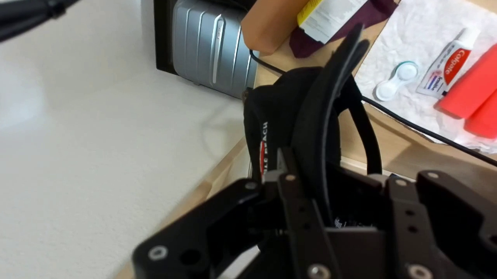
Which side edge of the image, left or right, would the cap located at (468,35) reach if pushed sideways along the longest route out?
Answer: Left.
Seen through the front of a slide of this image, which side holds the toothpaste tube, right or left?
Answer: Right.
